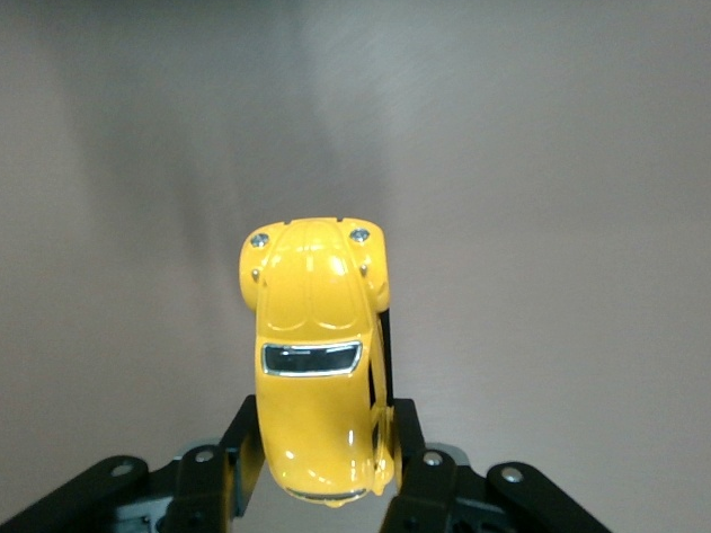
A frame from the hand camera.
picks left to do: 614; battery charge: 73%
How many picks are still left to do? There are 614 picks left to do.
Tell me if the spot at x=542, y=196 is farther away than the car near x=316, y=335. yes
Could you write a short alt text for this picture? A robot gripper holds a small toy vehicle above a plain grey surface.
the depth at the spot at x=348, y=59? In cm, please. 20.3
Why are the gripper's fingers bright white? They're actually black.
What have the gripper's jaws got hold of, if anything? A toy car
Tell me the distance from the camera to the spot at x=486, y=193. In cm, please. 21.4
